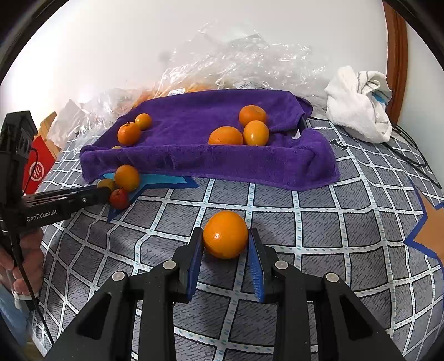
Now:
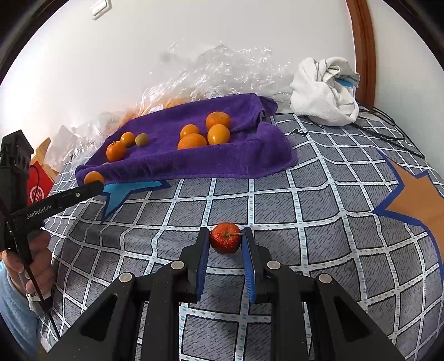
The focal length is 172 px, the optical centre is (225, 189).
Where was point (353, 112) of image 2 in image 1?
[387, 132]
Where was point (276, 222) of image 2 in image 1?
[323, 246]
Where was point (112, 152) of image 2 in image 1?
[125, 134]
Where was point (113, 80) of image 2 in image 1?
[131, 56]
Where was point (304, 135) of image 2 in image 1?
[344, 148]
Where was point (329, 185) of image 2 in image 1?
[372, 210]
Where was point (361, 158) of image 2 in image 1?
[394, 182]
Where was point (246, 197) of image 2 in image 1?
[292, 214]
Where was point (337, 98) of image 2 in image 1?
[375, 115]
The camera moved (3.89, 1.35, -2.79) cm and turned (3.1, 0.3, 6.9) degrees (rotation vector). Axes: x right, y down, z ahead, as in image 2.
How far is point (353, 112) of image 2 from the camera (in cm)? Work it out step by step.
Match in image 1: (387, 132)
Lens distortion: too large to triangulate
Depth ~ 21.2 cm
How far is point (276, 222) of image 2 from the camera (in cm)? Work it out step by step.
Match in image 1: (323, 246)
Lens distortion: too large to triangulate
Depth ~ 14.0 cm
